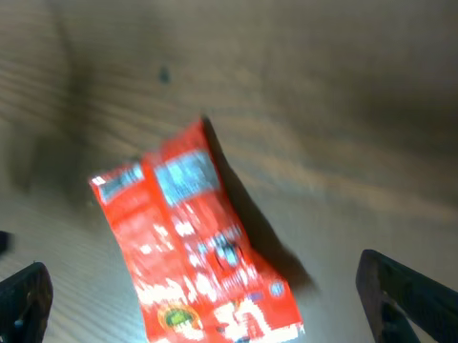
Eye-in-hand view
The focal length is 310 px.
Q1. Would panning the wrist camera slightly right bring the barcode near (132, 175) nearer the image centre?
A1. no

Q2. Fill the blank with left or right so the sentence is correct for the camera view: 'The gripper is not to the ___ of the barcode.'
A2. left

